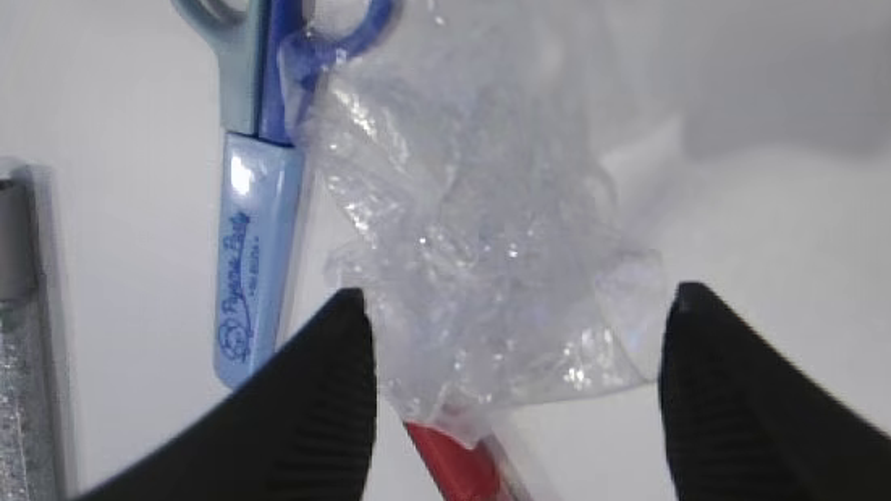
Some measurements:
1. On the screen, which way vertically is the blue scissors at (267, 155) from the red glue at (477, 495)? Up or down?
up
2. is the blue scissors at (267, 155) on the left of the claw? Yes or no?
Yes
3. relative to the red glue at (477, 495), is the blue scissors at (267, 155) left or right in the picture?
left
